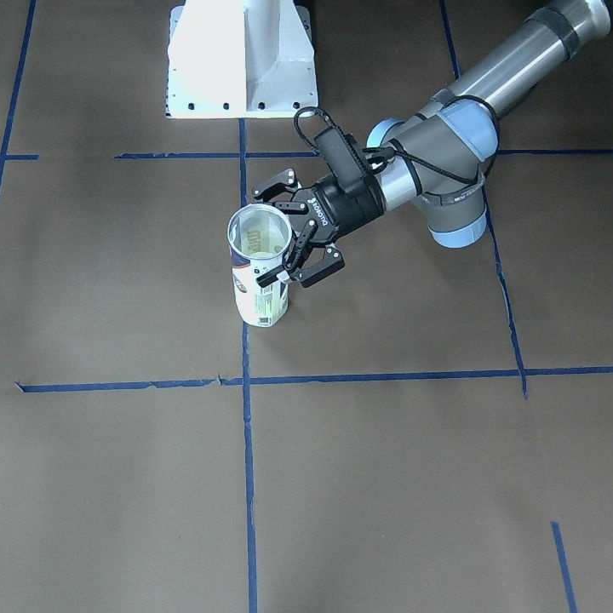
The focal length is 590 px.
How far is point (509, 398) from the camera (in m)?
0.84
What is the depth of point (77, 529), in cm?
74.8
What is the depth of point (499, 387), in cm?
84.6
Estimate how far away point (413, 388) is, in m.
0.84
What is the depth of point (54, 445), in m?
0.79
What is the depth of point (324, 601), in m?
0.72
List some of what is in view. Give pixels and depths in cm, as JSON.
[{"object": "yellow Wilson tennis ball", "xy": [255, 237], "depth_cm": 75.9}]
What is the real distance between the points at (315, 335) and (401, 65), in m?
0.57
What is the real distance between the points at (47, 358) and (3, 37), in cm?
64.0
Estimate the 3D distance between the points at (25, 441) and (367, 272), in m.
0.55
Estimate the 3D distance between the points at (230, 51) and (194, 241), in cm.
33.2
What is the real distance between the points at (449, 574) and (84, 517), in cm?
47.2
